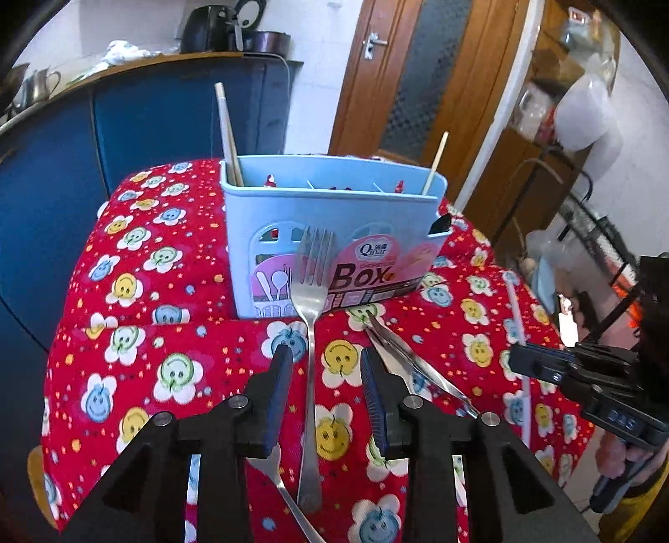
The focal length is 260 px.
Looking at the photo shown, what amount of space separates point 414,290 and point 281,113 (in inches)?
56.31

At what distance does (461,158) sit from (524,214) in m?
0.760

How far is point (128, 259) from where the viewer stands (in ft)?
0.672

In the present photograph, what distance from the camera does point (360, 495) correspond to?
0.123 metres

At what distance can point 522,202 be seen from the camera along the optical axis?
19.73 inches

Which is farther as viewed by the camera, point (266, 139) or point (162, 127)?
point (266, 139)

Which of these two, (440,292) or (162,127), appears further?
(162,127)

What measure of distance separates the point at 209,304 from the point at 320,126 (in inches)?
59.29

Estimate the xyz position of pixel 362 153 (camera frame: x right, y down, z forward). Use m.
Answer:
(0.201, -0.803, 1.403)

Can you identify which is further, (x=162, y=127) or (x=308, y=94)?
(x=308, y=94)

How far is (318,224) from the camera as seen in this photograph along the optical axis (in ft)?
0.498

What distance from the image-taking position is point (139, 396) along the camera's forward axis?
134mm

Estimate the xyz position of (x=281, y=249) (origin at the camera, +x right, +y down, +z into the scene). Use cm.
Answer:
(-3.0, -2.3, 15.8)

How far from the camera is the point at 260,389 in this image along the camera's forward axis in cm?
8.6

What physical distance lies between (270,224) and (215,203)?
195 millimetres

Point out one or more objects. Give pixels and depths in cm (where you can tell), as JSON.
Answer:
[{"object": "blue utensil box", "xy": [334, 233], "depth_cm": 16.0}, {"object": "fork", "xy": [309, 334]}]

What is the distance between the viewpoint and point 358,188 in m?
0.212

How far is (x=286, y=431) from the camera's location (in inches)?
5.77
